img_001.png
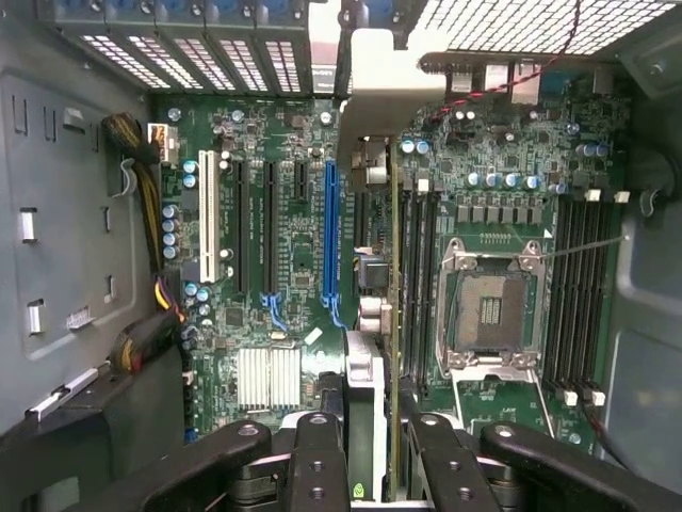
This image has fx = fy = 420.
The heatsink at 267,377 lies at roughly 0.295 m from the camera.
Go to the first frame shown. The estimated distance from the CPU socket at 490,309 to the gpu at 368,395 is 0.201 m.
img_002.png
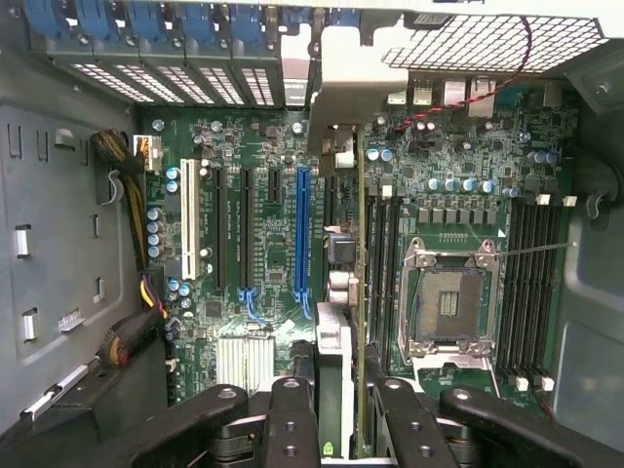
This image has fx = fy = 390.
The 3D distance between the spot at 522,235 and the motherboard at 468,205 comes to 0.049 m.
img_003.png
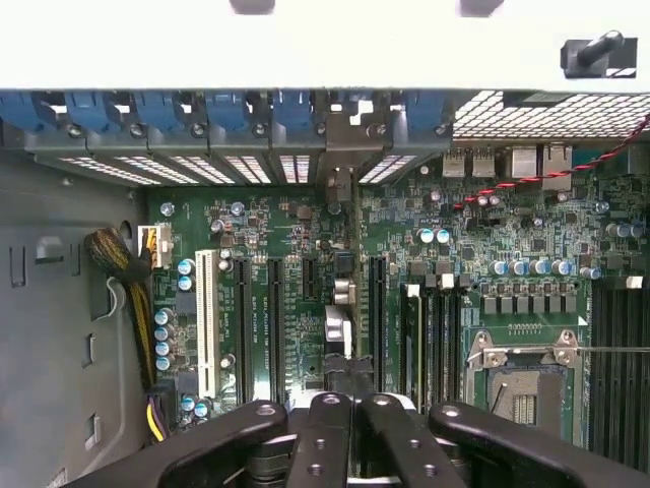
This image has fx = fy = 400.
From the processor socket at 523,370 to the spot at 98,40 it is 0.270 m.
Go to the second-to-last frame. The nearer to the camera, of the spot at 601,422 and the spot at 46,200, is the spot at 46,200.
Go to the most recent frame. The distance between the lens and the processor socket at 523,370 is 0.251 m.
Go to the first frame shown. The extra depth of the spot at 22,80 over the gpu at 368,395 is 0.037 m.
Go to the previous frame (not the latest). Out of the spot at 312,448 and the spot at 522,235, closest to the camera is the spot at 312,448.
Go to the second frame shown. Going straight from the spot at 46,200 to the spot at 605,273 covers 0.345 m.
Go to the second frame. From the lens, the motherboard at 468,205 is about 0.290 m away.
